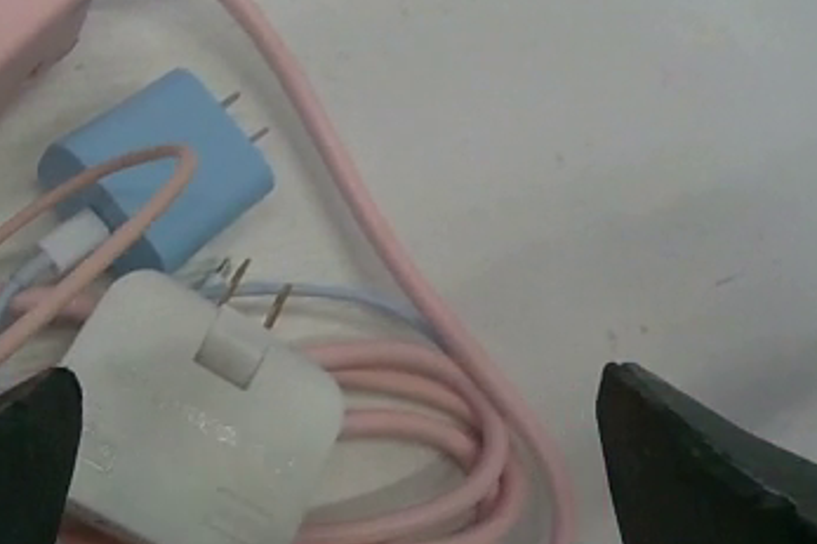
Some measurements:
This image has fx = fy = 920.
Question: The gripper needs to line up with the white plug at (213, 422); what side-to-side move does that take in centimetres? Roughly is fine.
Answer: left 3 centimetres

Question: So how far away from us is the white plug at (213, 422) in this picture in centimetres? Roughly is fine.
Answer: 21 centimetres

